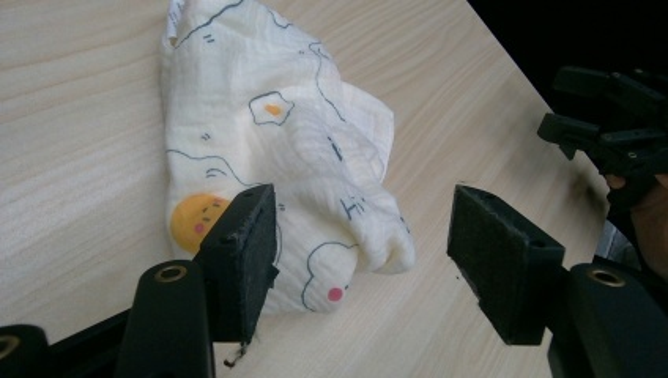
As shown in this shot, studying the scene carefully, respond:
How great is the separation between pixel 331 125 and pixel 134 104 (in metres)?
0.113

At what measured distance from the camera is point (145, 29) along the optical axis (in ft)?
0.665

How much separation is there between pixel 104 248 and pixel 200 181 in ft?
0.176

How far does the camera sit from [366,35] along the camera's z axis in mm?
291

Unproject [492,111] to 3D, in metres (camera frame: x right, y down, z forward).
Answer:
(0.157, -0.078, 0.339)

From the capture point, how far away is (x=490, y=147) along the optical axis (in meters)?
0.319

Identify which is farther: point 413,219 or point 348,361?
point 413,219

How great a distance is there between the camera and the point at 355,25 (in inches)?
11.35

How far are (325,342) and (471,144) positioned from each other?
0.215 meters

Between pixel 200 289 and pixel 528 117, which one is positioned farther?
pixel 528 117

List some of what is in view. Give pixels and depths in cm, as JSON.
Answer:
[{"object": "cloth", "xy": [270, 133], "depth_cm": 19.0}]

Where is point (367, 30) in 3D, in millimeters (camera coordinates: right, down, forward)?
(29, -137, 294)

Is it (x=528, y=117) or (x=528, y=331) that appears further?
(x=528, y=117)

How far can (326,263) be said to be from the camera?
16.2 centimetres

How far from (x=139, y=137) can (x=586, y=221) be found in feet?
1.345

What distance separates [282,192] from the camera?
0.157 m

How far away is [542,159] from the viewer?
0.352m

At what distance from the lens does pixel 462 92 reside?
32.7 cm
